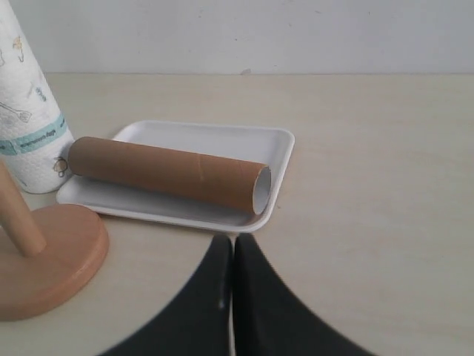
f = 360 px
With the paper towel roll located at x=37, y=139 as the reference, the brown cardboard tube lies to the right in the picture.
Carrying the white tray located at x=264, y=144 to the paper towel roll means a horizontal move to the left in the frame.
